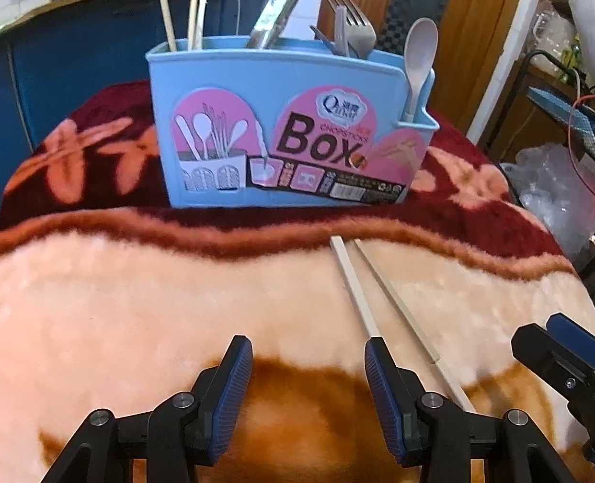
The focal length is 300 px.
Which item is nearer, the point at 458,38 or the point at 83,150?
the point at 83,150

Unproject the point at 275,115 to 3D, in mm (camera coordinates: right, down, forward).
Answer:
(-13, -71, 155)

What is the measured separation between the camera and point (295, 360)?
0.130 metres

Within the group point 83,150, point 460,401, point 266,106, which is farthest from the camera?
point 83,150

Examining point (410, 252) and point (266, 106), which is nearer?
point (266, 106)

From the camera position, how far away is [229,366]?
93mm

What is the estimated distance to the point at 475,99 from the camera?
113.9 cm

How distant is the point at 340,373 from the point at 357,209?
0.122 meters

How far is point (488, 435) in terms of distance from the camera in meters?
0.053

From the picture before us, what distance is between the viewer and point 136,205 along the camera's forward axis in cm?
20.3

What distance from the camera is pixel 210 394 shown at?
0.077 meters

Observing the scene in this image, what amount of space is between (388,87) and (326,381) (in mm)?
161

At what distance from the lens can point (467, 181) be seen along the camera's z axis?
284 mm

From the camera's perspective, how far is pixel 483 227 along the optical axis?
0.714ft

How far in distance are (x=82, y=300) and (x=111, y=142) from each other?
0.186 meters

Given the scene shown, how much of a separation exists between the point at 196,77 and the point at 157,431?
0.508 ft

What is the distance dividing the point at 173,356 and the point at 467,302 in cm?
17.3

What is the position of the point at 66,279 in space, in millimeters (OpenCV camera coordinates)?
(-141, 19, 139)

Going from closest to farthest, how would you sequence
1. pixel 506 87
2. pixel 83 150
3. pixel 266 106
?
pixel 266 106 < pixel 83 150 < pixel 506 87

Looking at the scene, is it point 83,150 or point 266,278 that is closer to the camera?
point 266,278

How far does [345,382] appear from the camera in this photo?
0.410 feet

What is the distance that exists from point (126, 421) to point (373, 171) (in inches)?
7.74

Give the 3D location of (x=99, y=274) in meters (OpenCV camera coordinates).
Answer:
(-0.117, 0.016, 0.146)
